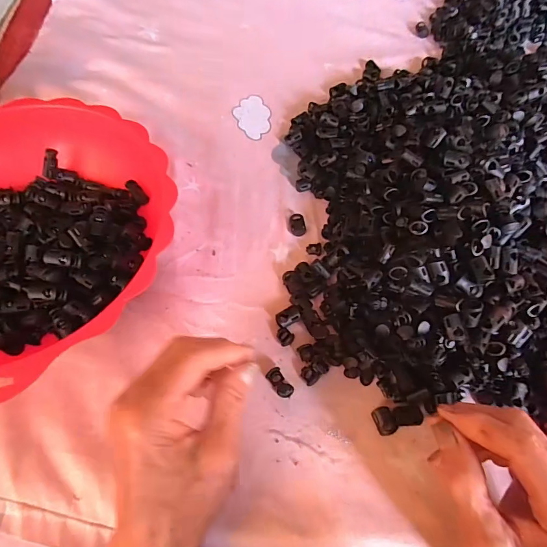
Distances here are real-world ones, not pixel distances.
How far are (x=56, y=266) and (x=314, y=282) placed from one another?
0.206 metres

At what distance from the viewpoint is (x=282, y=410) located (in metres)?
0.285

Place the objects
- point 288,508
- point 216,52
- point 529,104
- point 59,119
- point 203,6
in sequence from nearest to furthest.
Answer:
point 288,508, point 59,119, point 529,104, point 216,52, point 203,6

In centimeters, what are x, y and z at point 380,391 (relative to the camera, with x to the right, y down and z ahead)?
(8.2, 9.0, 28.6)

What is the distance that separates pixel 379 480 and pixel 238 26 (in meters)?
0.546

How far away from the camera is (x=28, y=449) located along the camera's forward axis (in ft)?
0.897

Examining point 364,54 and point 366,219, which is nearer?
point 366,219

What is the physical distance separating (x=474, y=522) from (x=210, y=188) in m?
0.334

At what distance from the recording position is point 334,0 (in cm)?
53.5

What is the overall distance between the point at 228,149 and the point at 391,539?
37.0cm

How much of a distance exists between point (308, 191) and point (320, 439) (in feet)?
0.749

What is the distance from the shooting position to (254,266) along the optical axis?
34.0 centimetres

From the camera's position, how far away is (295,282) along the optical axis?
0.326 metres

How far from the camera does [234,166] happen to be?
0.393 m

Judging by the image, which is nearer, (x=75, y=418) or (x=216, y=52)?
(x=75, y=418)

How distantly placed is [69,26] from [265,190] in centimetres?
36.6

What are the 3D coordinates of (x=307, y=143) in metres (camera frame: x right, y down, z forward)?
(0.036, -0.138, 0.396)

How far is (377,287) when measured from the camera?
0.304 m

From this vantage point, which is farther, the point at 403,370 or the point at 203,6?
the point at 203,6

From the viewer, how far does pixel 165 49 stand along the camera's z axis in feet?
1.567

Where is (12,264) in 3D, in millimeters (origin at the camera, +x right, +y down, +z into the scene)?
(-203, -7, 291)

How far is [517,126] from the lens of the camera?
1.165 ft

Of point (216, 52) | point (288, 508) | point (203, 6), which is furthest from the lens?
point (203, 6)
